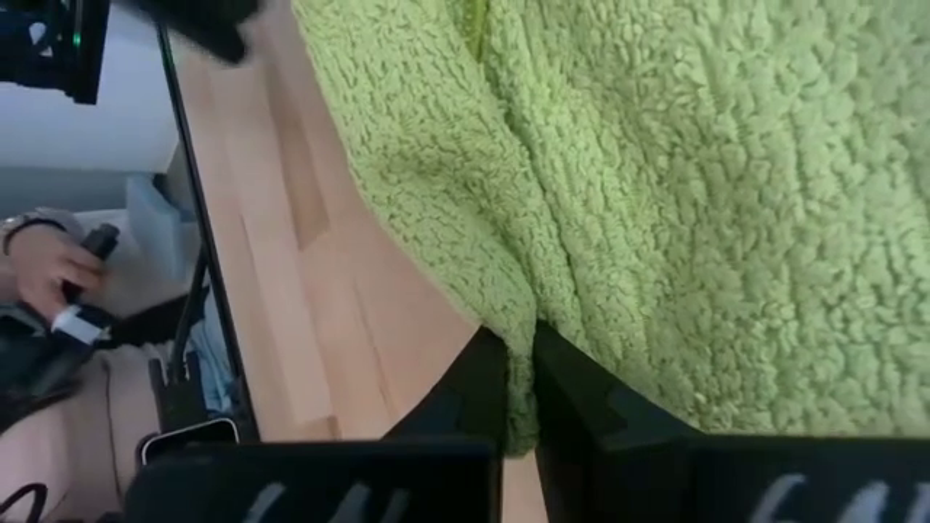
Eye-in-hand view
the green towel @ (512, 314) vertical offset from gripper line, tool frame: Up 1.0 cm
